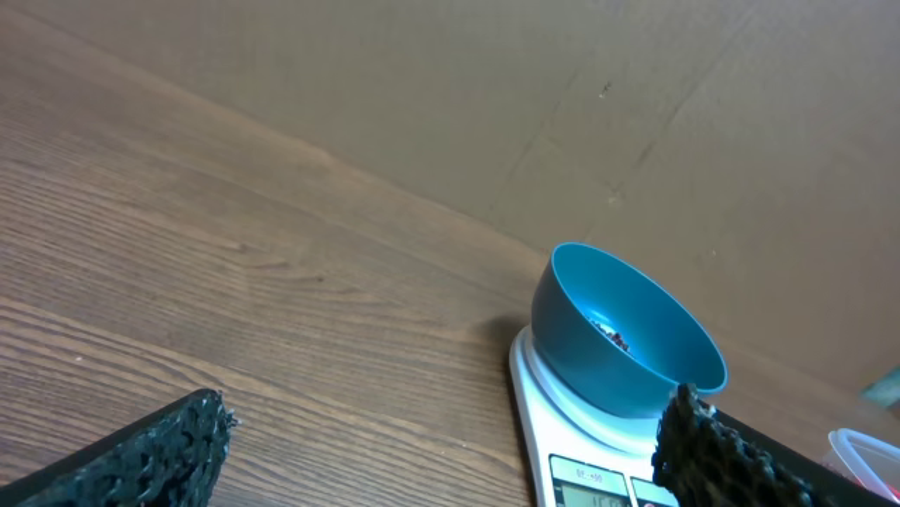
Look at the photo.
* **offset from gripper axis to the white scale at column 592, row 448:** right 4.1 in, down 8.1 in
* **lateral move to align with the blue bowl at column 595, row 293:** right 5.6 in
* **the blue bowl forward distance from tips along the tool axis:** 12.6 in
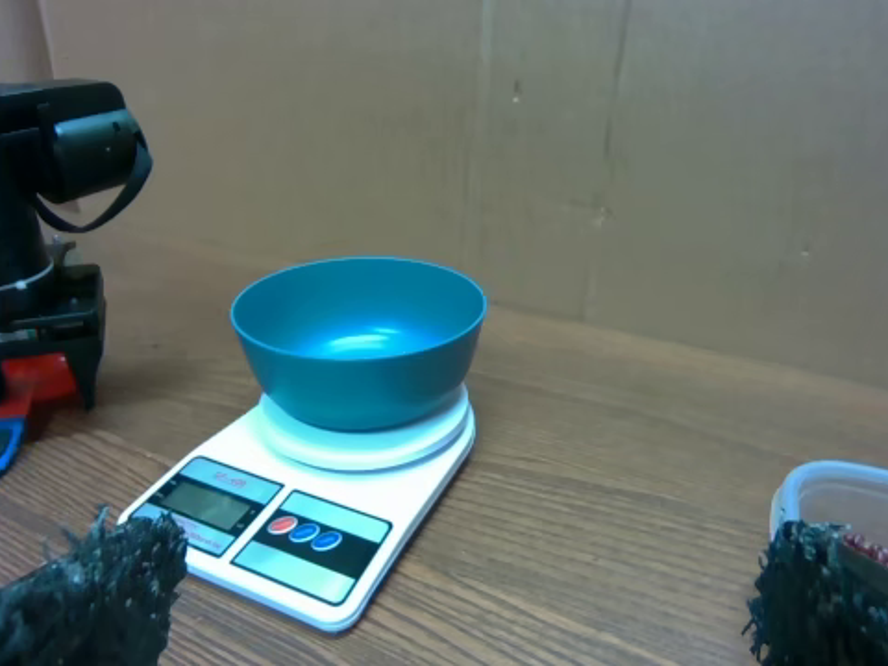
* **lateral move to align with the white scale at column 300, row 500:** left 4.0 in
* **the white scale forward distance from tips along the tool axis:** 7.8 in
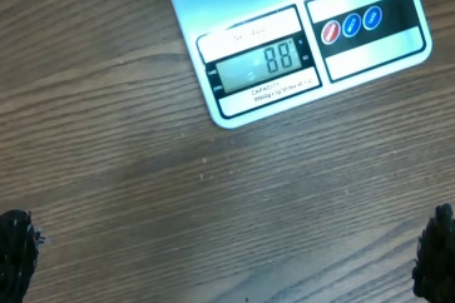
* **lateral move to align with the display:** right 0.8 in
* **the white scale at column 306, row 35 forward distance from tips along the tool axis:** 7.1 in
